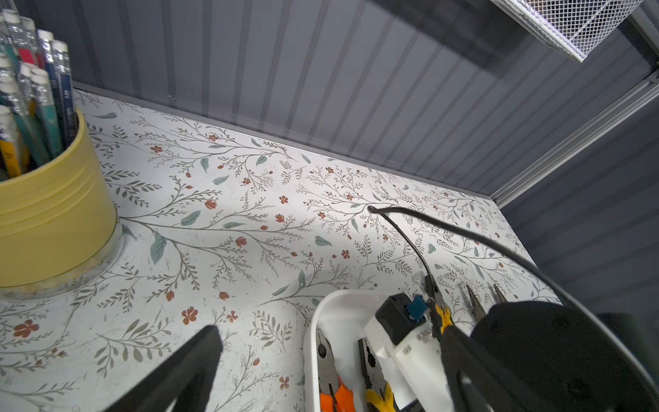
To land the fingertips on the smooth yellow cup, translate the gripper 198 millimeters to the left, 8 millimeters up and 87 millimeters forward.
